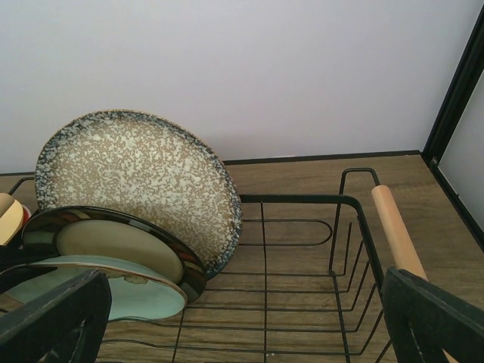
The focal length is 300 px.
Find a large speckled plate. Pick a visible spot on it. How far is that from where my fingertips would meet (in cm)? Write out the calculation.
Where the fingertips would meet: pixel (245, 288), depth: about 9.5 cm
Large speckled plate: pixel (133, 162), depth: about 36.2 cm
Ahead = object depth - fingertip depth = 36.2 - 9.5 = 26.7 cm
Right of the fingertips: about -13.4 cm
Down from the fingertips: about -5.7 cm
Distance = sqrt(ahead^2 + right^2 + down^2) = sqrt(26.7^2 + (-13.4)^2 + (-5.7)^2) = 30.4 cm
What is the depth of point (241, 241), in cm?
51.3
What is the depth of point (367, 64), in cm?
53.4
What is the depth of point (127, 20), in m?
0.496
